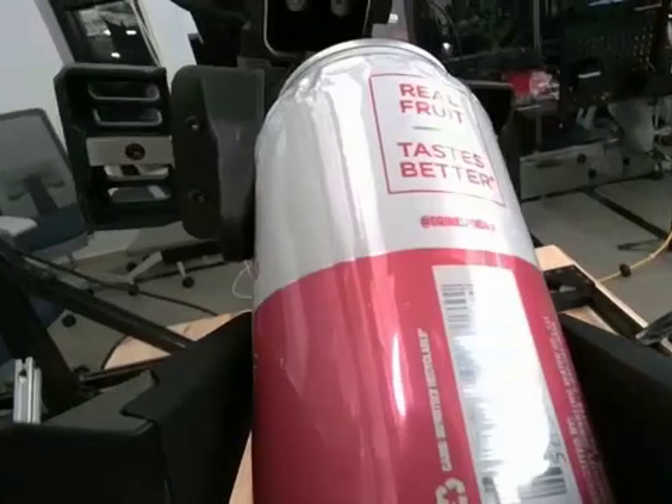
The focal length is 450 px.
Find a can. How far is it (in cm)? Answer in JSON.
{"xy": [422, 408], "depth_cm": 6.5}
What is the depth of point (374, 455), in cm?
6.3
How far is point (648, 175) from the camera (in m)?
3.113
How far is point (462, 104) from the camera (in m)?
0.101
